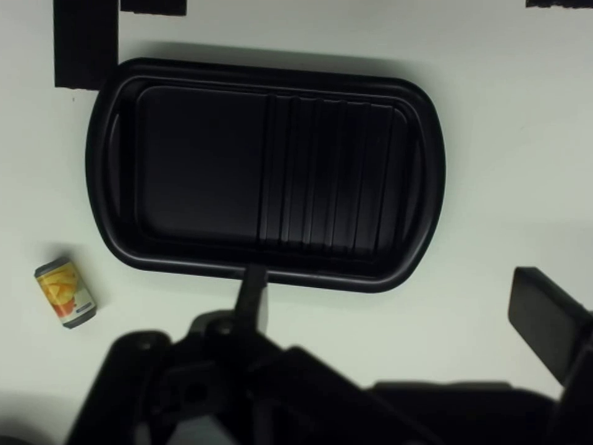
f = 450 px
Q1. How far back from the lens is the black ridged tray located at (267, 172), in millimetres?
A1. 338 millimetres.

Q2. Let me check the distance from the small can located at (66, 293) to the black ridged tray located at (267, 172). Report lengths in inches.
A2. 7.2 inches.

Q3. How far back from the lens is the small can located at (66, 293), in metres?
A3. 0.353 metres.

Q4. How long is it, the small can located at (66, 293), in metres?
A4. 0.055 metres.

